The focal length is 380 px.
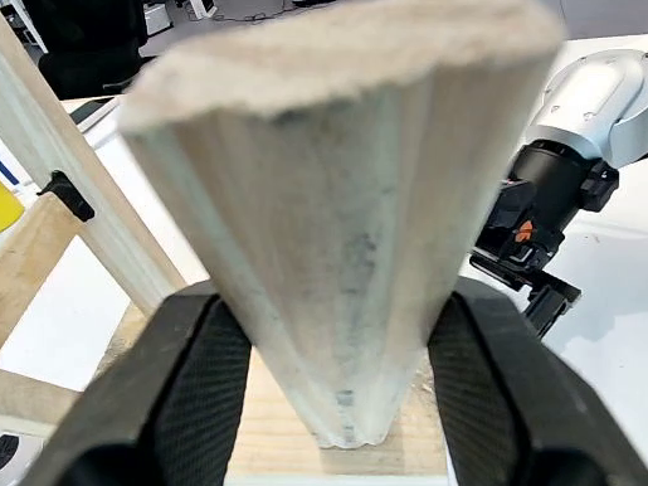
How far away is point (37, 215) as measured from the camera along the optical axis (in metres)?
0.181

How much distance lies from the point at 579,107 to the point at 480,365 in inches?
8.62

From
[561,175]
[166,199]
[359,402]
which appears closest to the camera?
[166,199]

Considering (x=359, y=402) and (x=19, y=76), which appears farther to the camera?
(x=19, y=76)

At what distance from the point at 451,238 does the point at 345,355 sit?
0.038m

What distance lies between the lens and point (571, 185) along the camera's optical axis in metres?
0.214

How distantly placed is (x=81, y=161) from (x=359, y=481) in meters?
0.209

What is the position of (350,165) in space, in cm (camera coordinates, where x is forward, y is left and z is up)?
(4.9, -0.3, 1.0)

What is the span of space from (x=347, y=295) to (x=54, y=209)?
0.183m

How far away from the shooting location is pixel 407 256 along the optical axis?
6.2 centimetres

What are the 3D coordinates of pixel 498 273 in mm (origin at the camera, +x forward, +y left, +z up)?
(218, -101, -18)

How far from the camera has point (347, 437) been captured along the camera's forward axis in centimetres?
13.5

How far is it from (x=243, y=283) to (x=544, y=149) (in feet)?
0.713

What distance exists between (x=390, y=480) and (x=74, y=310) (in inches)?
11.94

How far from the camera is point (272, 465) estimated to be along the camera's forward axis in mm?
193

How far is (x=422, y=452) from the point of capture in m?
0.184

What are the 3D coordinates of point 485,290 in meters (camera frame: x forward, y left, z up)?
(0.075, -0.032, -0.009)

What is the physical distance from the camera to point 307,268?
0.062 meters

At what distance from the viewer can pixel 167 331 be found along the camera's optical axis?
0.067 metres

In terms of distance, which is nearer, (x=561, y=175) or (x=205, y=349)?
(x=205, y=349)

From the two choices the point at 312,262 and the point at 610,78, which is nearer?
the point at 312,262

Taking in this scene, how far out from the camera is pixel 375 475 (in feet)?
0.592

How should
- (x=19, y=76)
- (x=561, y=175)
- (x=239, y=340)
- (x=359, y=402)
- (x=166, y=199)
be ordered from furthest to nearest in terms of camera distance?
(x=561, y=175), (x=19, y=76), (x=359, y=402), (x=239, y=340), (x=166, y=199)
